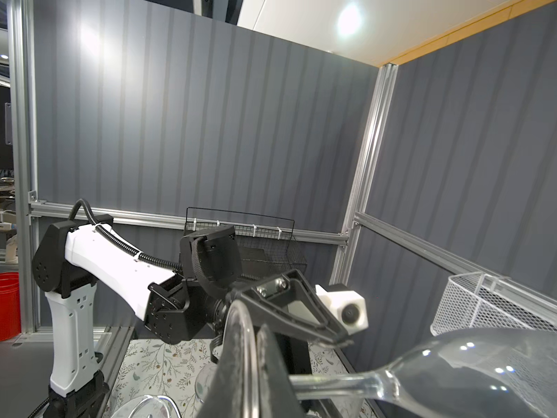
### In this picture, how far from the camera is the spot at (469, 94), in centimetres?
58.8 centimetres or so.

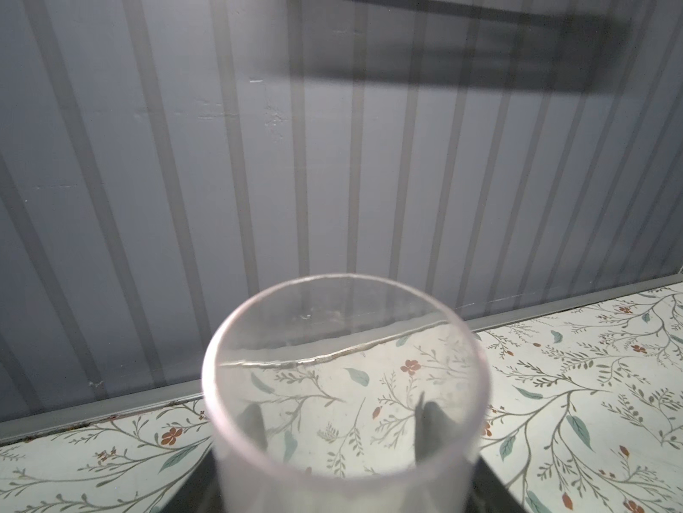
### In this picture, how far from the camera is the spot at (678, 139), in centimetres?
41.6 centimetres or so.

